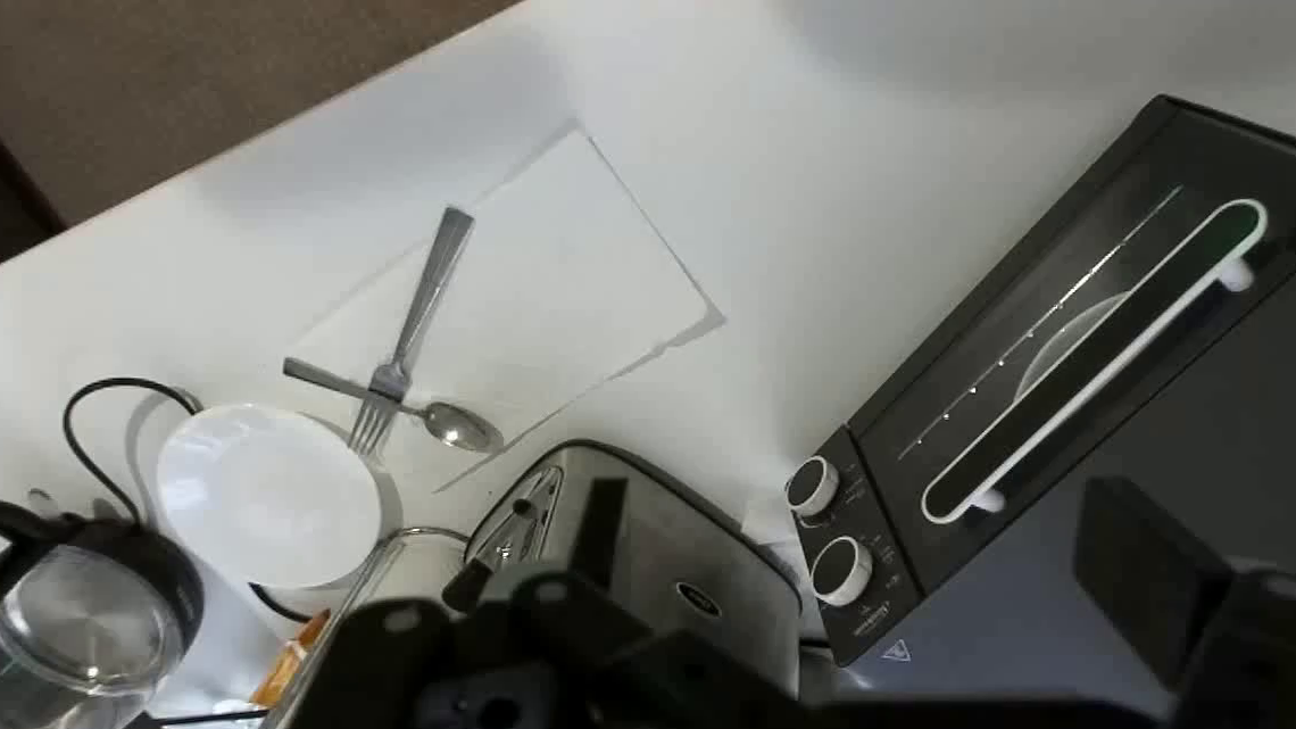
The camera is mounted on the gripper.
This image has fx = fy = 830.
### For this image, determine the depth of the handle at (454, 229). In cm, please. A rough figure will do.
~58 centimeters

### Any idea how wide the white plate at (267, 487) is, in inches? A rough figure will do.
~7 inches

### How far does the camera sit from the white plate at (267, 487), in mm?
~676 millimeters

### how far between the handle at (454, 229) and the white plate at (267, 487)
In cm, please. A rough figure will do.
~28 centimeters

